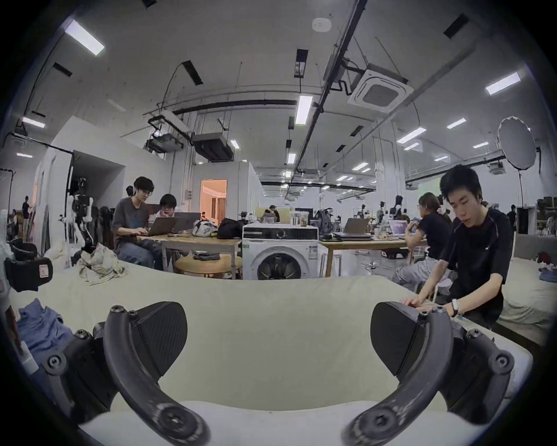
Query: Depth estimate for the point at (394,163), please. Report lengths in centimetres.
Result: 511.0
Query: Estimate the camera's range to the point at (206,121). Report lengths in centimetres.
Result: 542.8
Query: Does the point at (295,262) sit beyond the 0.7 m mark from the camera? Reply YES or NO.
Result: YES
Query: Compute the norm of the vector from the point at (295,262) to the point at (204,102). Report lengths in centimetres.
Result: 604.4
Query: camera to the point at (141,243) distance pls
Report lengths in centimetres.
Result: 125.1
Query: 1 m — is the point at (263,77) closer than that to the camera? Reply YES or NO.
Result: NO
